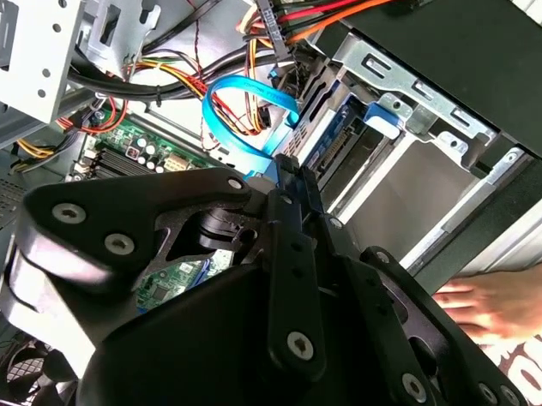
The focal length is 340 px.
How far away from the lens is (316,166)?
0.588 ft

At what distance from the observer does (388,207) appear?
266mm

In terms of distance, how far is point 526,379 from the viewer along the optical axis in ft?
1.74

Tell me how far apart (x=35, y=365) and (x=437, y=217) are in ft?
1.22

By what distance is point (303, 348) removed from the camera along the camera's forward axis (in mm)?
65

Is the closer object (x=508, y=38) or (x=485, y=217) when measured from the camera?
(x=508, y=38)

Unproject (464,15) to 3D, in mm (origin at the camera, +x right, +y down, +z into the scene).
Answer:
(71, -69, 123)

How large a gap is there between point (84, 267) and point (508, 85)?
0.528 ft

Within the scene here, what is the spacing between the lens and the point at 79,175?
32.9 centimetres

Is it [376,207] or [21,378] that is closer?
[376,207]

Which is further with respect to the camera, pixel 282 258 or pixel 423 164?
pixel 423 164

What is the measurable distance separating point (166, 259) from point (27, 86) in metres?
0.11

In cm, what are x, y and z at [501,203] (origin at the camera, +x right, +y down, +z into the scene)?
(11.1, 0.0, 16.2)

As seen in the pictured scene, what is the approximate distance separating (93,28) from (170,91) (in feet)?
0.20

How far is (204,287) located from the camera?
7.9cm

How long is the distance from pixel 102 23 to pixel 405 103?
0.20 m

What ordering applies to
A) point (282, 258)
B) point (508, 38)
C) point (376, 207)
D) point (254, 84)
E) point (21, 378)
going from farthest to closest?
point (21, 378)
point (376, 207)
point (254, 84)
point (508, 38)
point (282, 258)

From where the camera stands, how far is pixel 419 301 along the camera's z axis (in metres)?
0.11

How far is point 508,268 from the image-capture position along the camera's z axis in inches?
16.05

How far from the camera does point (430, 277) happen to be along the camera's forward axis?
185mm

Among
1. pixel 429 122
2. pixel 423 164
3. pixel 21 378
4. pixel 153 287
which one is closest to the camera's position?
pixel 429 122

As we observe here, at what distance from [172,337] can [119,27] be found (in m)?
0.23

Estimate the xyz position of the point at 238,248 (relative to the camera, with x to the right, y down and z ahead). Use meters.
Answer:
(-0.011, 0.016, 0.115)
